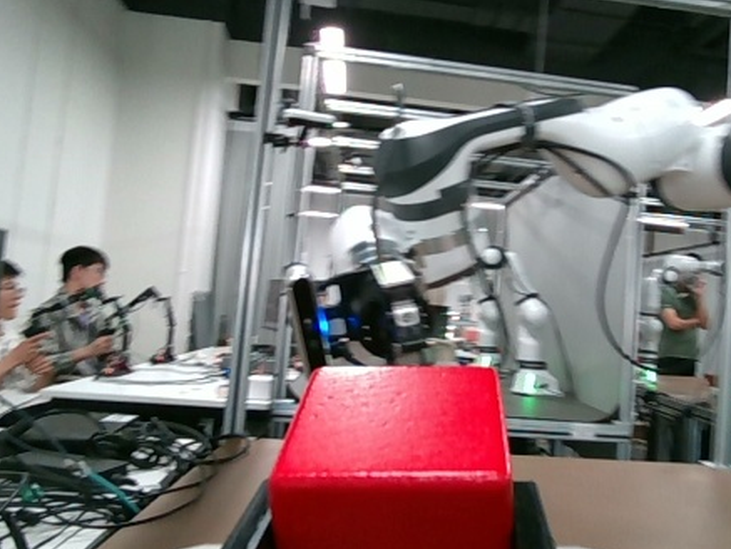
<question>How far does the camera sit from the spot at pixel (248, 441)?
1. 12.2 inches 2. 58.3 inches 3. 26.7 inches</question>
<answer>2. 58.3 inches</answer>
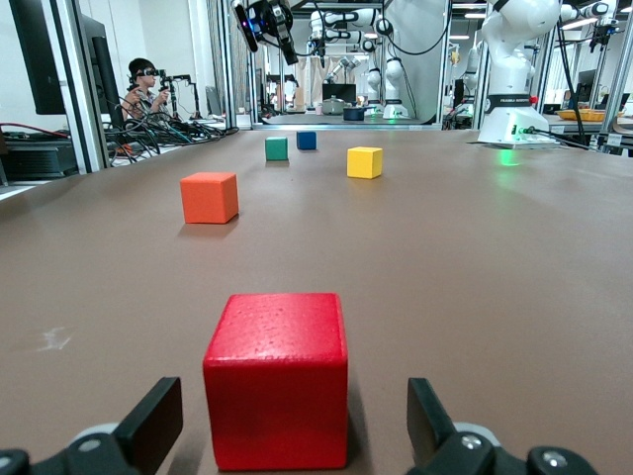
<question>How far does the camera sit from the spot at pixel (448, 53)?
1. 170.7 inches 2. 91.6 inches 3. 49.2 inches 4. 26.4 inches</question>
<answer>2. 91.6 inches</answer>
